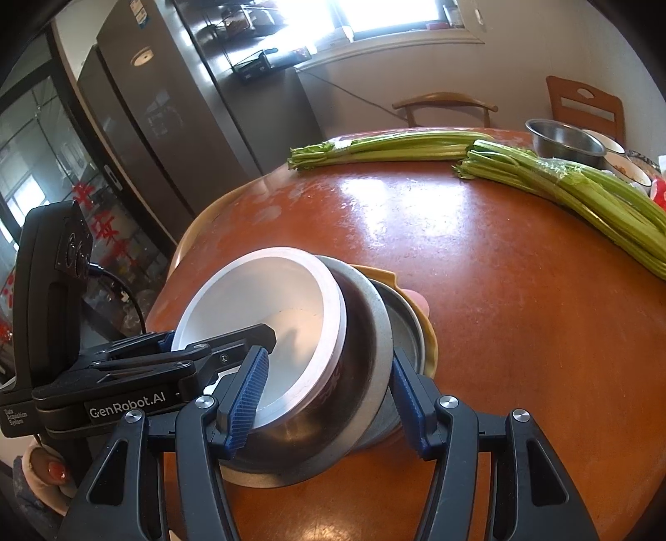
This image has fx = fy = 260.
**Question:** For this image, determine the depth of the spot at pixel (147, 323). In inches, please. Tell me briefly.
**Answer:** The camera sees the spot at pixel (147, 323) at a depth of 13.7 inches.

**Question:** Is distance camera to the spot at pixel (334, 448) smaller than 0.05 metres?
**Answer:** no

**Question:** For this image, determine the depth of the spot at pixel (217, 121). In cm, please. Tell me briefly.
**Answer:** The camera is separated from the spot at pixel (217, 121) by 65.8 centimetres.

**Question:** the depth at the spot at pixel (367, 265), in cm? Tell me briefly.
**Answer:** The spot at pixel (367, 265) is at a depth of 27.5 centimetres.

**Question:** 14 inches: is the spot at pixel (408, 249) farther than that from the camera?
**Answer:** no

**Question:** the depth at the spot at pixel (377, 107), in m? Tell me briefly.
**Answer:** Measured from the camera, the spot at pixel (377, 107) is 1.026 metres away.

